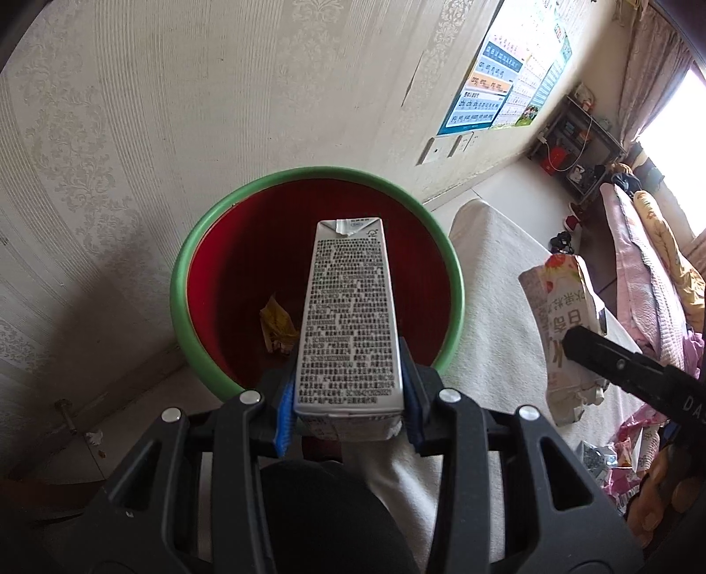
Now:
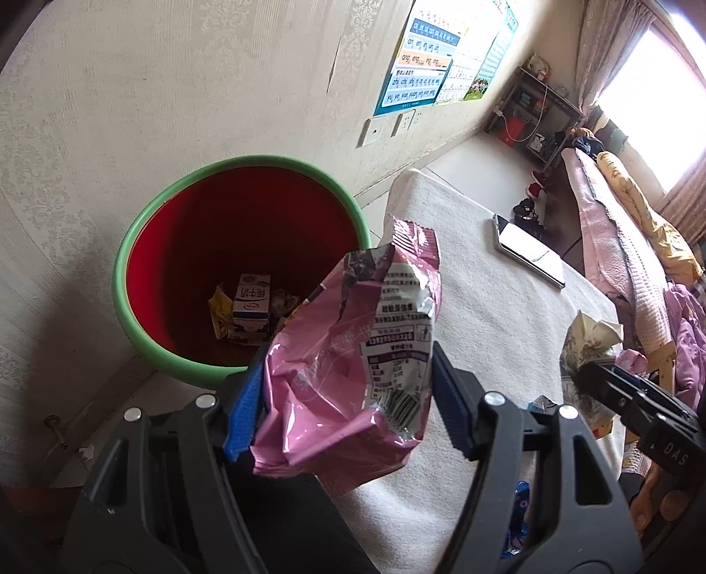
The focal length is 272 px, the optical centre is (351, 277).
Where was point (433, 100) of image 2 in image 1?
[490, 124]
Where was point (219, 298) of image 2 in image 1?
[273, 309]
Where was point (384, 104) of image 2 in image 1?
[448, 124]
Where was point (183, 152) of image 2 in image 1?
[252, 149]
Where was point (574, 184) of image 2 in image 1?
[612, 223]
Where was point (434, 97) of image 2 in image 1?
[491, 121]
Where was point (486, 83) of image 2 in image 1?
[536, 110]
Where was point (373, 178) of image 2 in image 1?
[424, 196]
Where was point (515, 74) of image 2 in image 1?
[562, 102]
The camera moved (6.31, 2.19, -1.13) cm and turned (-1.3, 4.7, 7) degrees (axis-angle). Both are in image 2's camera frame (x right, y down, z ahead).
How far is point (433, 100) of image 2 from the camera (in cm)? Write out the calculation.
Match in image 1: (490, 124)
Lens distortion: too large to triangulate
Depth ~ 79.9 cm
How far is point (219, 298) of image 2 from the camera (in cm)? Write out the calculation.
Match in image 1: (273, 309)
Lens distortion: too large to triangulate
Depth ~ 39.3 cm
